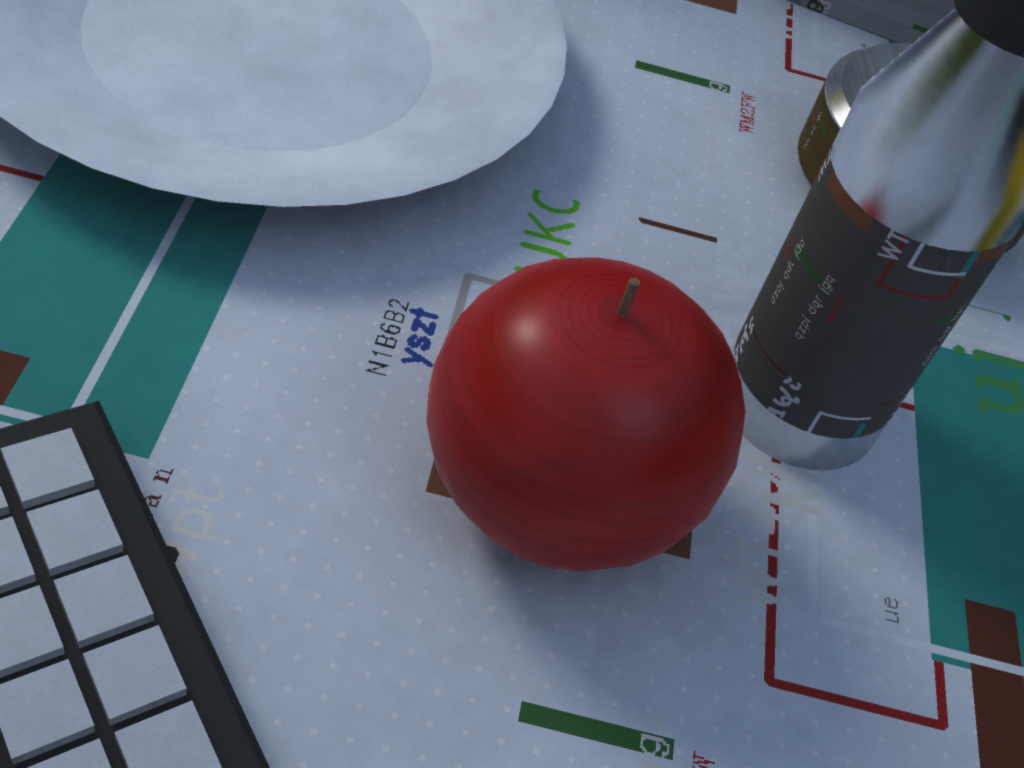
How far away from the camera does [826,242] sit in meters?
0.303

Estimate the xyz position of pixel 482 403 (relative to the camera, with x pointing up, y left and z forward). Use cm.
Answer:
(-0.4, 0.6, 27.2)

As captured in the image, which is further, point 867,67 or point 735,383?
point 867,67

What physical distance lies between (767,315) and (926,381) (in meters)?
0.081

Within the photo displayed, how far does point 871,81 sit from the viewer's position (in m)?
0.292

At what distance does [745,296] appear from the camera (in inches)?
15.45

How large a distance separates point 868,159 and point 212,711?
0.189 meters

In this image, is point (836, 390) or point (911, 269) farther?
point (836, 390)

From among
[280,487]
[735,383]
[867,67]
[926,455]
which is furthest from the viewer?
[867,67]

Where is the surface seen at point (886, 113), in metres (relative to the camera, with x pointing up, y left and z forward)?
(0.061, -0.085, 0.280)

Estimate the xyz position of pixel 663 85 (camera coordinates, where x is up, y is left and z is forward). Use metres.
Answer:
(0.110, -0.056, 0.459)

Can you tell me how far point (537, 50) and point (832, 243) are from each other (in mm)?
163

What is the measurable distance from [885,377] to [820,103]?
0.460ft

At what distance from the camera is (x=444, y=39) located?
0.440m

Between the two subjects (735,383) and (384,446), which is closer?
(735,383)

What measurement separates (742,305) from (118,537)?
8.07 inches

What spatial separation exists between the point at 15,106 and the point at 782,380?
0.230 m

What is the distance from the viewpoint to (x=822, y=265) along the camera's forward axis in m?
0.306

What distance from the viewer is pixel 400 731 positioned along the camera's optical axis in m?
0.276

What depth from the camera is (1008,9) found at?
0.832 ft

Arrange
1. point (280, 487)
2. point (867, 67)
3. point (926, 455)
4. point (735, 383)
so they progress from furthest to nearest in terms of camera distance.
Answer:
point (867, 67) → point (926, 455) → point (280, 487) → point (735, 383)

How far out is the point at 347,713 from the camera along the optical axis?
27.7 cm

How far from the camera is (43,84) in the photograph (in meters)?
0.374
